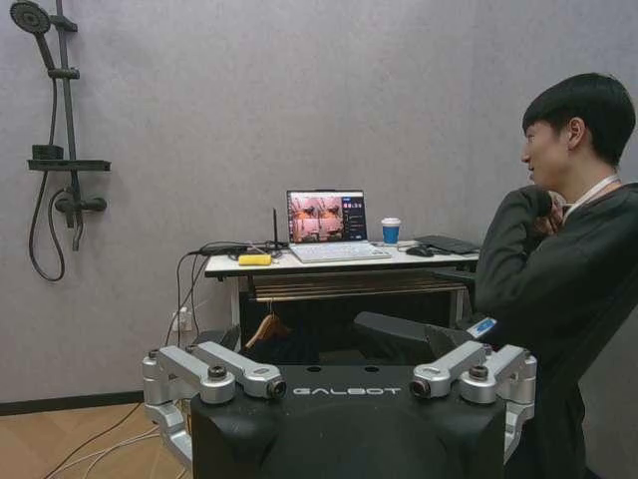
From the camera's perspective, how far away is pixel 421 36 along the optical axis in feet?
6.020

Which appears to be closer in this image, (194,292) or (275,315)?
(275,315)

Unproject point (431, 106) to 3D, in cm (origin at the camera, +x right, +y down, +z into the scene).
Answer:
(56.8, -66.0, 189.1)

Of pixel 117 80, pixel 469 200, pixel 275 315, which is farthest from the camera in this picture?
pixel 469 200

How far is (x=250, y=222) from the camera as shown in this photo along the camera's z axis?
1.817 metres

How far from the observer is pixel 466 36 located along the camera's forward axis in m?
1.874

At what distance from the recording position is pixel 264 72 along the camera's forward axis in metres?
1.734

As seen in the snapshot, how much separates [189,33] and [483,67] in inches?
52.65

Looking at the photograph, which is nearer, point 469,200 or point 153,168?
point 153,168

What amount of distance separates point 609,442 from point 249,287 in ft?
4.217

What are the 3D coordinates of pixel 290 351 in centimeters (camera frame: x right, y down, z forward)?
(-8.7, 39.8, 141.2)

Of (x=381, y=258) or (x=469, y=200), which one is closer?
(x=381, y=258)

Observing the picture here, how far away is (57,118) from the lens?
5.286 ft

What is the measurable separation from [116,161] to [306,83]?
0.908m

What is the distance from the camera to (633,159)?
113.9 cm

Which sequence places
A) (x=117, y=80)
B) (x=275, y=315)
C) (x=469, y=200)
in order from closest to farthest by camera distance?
1. (x=275, y=315)
2. (x=117, y=80)
3. (x=469, y=200)

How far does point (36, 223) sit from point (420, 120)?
179.4 cm

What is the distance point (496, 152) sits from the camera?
1739 mm

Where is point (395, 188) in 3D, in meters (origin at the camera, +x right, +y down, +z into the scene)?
(0.397, -0.264, 1.918)

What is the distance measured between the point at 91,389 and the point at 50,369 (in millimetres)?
198

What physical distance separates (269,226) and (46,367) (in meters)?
1.194

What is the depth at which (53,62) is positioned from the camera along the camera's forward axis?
152.7 centimetres

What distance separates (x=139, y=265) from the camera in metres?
1.754
